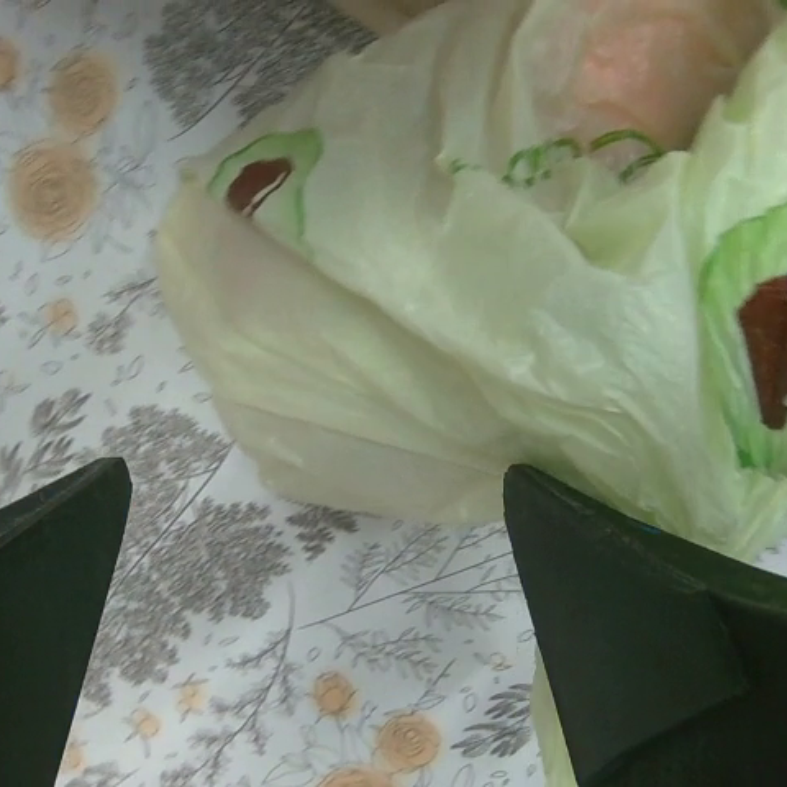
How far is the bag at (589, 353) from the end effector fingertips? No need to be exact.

Around 7 centimetres, I'd say.

